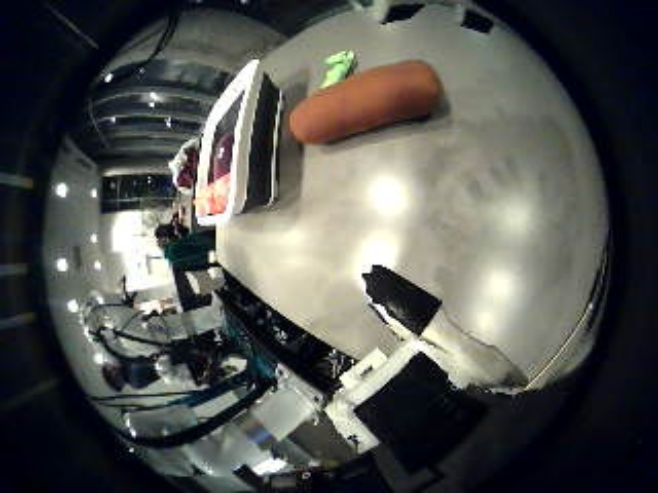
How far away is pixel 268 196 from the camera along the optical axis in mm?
290

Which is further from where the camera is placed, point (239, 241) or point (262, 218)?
point (239, 241)

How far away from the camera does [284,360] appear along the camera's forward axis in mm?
312

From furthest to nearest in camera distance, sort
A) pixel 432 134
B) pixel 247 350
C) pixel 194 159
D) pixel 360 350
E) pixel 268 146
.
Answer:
pixel 194 159, pixel 247 350, pixel 268 146, pixel 360 350, pixel 432 134

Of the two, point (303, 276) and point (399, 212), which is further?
point (303, 276)

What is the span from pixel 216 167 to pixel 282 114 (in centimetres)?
20.5

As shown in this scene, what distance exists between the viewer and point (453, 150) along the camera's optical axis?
0.138 metres

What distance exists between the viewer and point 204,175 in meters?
0.374

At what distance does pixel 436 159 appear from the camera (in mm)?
153

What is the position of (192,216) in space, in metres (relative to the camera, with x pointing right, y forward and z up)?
(-1.245, 1.142, 0.246)

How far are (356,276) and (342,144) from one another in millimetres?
215

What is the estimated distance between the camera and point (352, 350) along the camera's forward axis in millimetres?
249

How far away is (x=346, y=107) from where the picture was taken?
0.468 ft

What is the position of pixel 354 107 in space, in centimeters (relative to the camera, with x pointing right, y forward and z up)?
(3.2, 14.0, 15.5)

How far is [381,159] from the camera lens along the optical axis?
0.195 m

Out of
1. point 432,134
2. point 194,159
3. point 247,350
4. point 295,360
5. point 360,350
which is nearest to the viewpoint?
point 432,134

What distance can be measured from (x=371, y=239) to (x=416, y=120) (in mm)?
185

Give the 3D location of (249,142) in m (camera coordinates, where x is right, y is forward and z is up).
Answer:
(-0.130, 0.218, 0.171)

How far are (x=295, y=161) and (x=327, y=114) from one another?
0.494 feet

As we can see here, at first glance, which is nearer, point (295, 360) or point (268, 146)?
point (268, 146)

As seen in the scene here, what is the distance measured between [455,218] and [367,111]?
0.533ft

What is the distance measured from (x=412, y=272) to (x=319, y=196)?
18.9cm

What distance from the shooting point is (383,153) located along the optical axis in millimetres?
192
